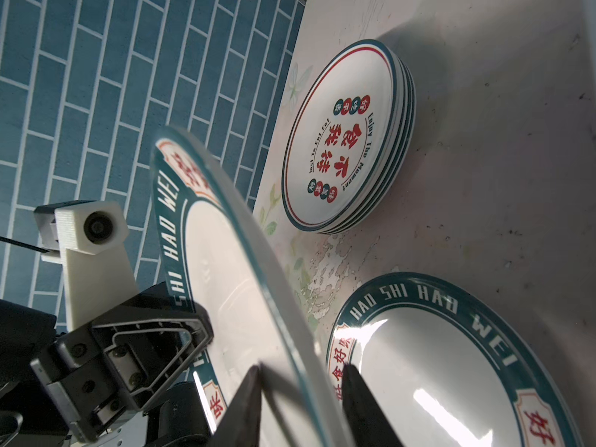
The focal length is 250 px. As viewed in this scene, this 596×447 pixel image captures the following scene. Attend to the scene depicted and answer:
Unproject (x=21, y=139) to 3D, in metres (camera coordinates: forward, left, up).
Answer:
(0.450, 0.483, 0.138)

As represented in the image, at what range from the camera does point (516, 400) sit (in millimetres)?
136

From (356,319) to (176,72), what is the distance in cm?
57.3

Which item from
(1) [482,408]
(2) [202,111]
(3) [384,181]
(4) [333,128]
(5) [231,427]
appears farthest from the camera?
(2) [202,111]

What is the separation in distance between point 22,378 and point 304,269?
11.10 inches

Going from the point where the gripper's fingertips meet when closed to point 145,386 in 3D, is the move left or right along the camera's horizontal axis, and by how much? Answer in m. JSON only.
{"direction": "left", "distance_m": 0.094}

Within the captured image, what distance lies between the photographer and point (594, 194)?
0.451 feet

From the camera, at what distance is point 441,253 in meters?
0.202

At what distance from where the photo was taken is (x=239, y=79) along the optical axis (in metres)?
0.592

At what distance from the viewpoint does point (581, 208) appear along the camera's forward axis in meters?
0.141

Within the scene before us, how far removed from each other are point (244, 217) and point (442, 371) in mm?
196

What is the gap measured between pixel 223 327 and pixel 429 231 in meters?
0.179

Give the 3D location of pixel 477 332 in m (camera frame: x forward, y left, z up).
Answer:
(0.154, -0.113, -0.064)

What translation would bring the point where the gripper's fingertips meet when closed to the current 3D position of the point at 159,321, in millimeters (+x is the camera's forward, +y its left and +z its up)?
(60, 84, -2)

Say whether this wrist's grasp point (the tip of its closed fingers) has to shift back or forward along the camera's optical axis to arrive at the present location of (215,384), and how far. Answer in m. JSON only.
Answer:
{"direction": "forward", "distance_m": 0.061}

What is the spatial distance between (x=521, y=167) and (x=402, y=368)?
0.168m

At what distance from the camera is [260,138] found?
0.639m

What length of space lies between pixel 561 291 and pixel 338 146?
22.5 cm

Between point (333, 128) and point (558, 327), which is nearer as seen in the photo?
point (558, 327)

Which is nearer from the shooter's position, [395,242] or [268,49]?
[395,242]

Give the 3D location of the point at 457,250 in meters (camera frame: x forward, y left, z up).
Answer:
(0.192, -0.123, -0.019)

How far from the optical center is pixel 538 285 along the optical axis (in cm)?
14.8

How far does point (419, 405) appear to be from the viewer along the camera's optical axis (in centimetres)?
19.0

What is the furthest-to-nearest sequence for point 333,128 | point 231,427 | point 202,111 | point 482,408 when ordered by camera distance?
point 202,111
point 333,128
point 482,408
point 231,427

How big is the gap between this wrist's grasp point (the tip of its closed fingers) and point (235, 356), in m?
0.050

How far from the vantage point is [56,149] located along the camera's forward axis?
47.2cm
